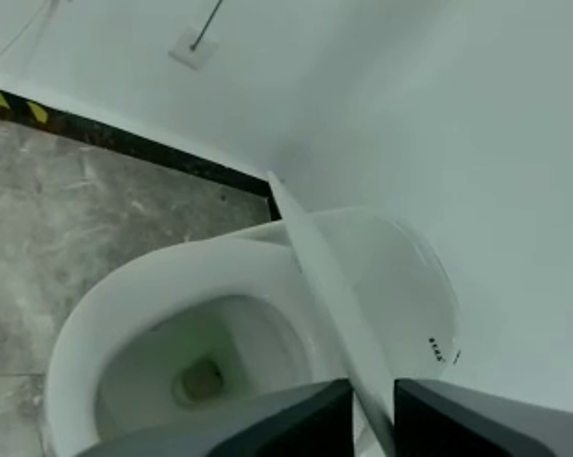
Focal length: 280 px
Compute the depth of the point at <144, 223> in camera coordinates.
83.6 centimeters
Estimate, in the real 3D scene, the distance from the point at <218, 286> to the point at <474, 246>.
64.6 centimeters
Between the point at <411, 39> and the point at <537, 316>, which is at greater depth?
the point at <411, 39>
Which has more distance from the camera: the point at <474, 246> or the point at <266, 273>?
the point at <474, 246>
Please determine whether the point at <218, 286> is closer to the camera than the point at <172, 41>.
yes
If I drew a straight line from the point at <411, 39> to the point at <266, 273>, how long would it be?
78.7 centimeters
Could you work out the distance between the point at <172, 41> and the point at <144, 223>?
48.9 centimeters
